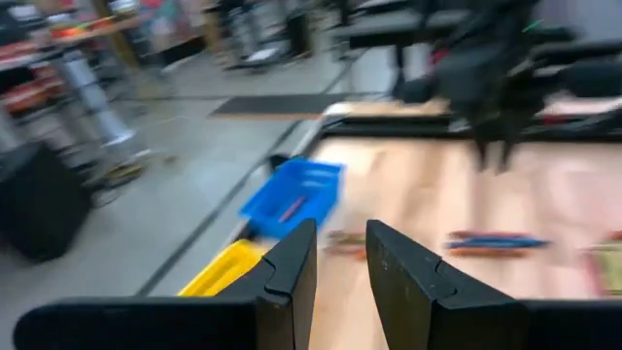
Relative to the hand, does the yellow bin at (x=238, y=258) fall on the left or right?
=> left
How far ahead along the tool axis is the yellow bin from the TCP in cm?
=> 27.1
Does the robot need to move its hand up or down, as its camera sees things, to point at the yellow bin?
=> down
